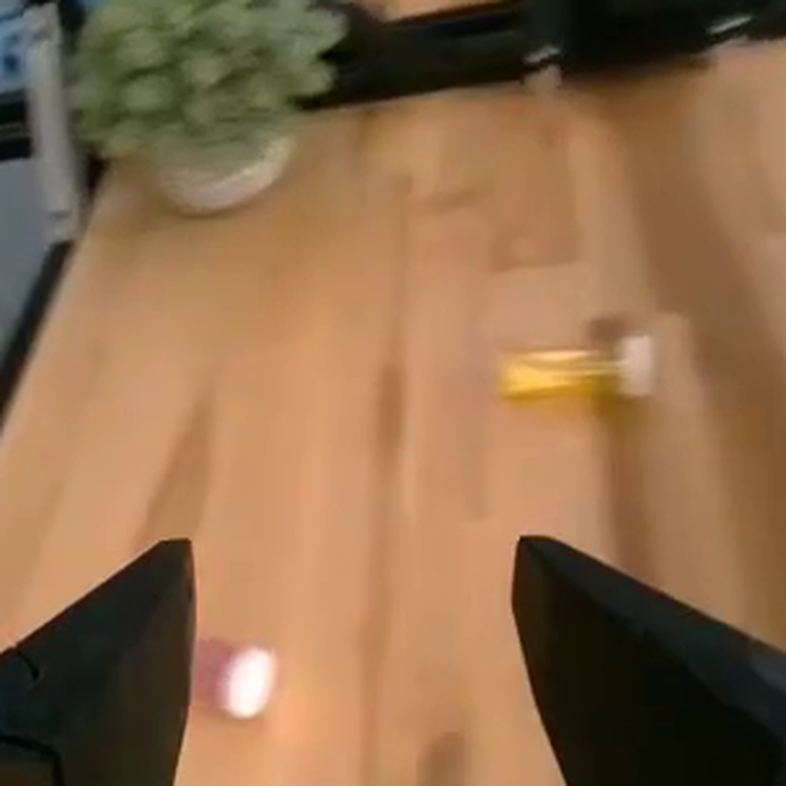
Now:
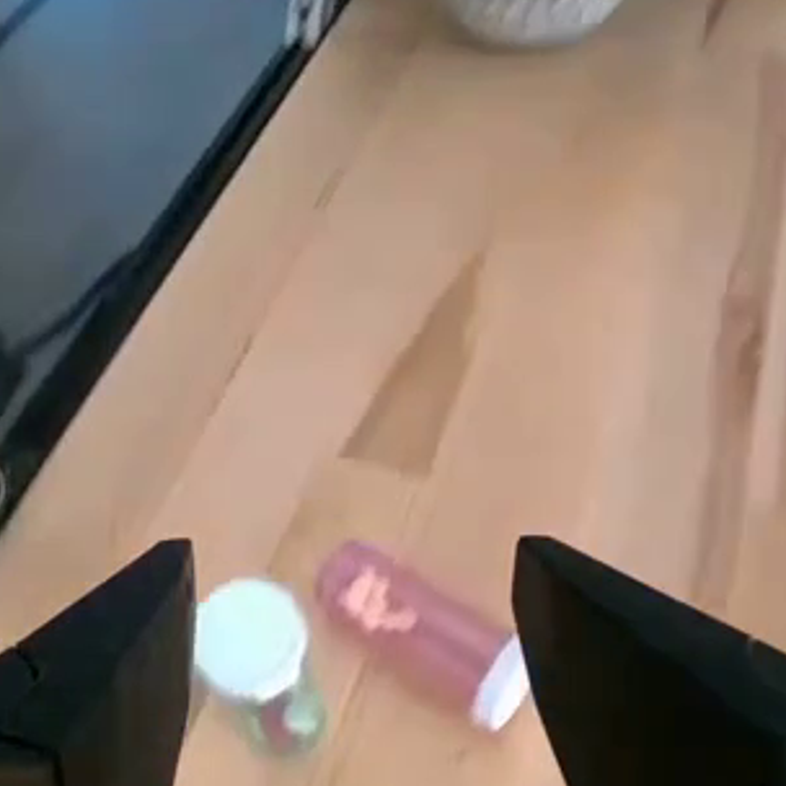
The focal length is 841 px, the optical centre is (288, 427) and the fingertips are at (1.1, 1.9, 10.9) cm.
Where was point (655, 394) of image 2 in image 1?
[336, 455]
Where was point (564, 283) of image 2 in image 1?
[270, 390]
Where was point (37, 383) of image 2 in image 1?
out of view
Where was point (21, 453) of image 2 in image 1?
out of view
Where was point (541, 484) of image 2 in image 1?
[268, 544]
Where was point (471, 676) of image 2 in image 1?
[222, 684]
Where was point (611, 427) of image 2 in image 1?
[309, 490]
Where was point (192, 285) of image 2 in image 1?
[12, 456]
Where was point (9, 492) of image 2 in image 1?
out of view
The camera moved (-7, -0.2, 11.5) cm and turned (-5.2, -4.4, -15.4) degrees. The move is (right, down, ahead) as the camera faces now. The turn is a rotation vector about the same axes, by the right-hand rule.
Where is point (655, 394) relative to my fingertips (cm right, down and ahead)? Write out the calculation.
Same point in image 1: (336, 455)
Lens distortion: small
With the camera's turn undone = (336, 455) rotated by (5.2, 4.4, 15.4) degrees = (401, 400)
Disparity in x = 401 − 655 = -254 px
Pixels from centre = 401 − 288 = 113 px
Depth = (focal length × move right − pixels from centre × move ahead) / disparity = (841 × (-7) − 113 × 11.5) / (-254) = (-5887 − 1299.5) / (-254) = -7186.5 / (-254) = 28.3 cm
Right of the camera = (x − centre x) × depth / focal length = (655 − 288) × 28.3 / 841 = 12.3 cm
Down from the camera = (y − centre y) × depth / focal length = (394 − 427) × 28.3 / 841 = -1.1 cm
From the fingertips = (right, down, depth) − fingertips = (12.3, -1.1, 28.3) − (1.1, 1.9, 10.9) = (11.2, -3.0, 17.4) cm
Would the fingertips close on that exact spot? no
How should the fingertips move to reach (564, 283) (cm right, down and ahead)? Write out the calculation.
Same point in image 1: (270, 390)
Lens distortion: small
With the camera's turn undone = (270, 390) rotated by (5.2, 4.4, 15.4) degrees = (355, 319)
Disparity in x = 355 − 564 = -209 px
Pixels from centre = 355 − 288 = 67 px
Depth = (focal length × move right − pixels from centre × move ahead) / disparity = (841 × (-7) − 67 × 11.5) / (-209) = (-5887 − 770.5) / (-209) = -6657.5 / (-209) = 31.9 cm
Right of the camera = (x − centre x) × depth / focal length = (564 − 288) × 31.9 / 841 = 10.5 cm
Down from the camera = (y − centre y) × depth / focal length = (283 − 427) × 31.9 / 841 = -5.5 cm
From the fingertips = (right, down, depth) − fingertips = (10.5, -5.5, 31.9) − (1.1, 1.9, 10.9) = (9.4, -7.4, 21.0) cm
Would the fingertips close on that exact spot? no
